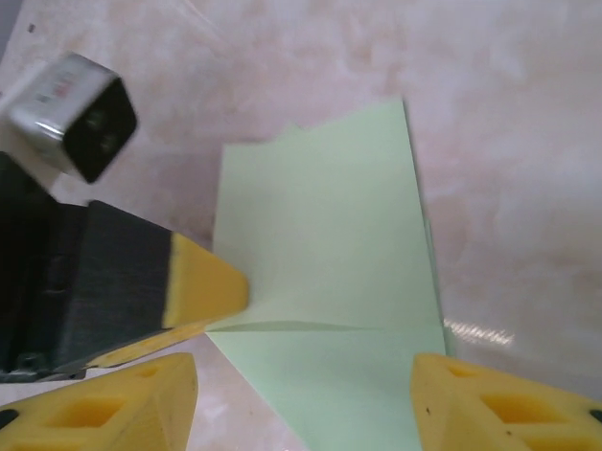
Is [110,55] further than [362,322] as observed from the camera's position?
Yes

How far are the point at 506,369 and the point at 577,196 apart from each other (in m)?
0.063

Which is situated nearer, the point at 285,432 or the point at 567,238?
the point at 567,238

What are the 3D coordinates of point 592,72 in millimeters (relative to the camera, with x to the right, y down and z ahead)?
(103, -54, 132)

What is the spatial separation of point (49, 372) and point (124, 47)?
0.941 feet

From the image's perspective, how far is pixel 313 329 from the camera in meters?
0.162

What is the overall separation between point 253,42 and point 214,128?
2.30 inches

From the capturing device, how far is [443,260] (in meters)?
0.142

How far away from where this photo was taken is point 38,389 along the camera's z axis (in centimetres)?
25.8

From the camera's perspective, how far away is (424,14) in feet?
0.570

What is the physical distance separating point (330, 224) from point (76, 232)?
10.0 cm

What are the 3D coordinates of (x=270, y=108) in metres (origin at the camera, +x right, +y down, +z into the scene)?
(-0.017, -0.065, 0.209)

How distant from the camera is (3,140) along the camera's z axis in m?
0.141

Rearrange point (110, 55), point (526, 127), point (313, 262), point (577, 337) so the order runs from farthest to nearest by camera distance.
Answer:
point (110, 55) → point (313, 262) → point (526, 127) → point (577, 337)

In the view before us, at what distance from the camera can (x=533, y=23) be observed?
0.147m

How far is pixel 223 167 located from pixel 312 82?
0.068m

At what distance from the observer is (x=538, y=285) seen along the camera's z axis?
0.408 ft

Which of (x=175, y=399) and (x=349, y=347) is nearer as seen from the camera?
(x=175, y=399)

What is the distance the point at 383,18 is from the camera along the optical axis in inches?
7.28

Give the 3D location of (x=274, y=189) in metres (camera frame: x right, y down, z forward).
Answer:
(-0.013, -0.019, 0.193)

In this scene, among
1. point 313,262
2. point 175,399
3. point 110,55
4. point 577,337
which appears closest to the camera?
point 175,399

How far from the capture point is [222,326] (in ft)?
0.619

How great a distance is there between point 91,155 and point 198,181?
0.070 m
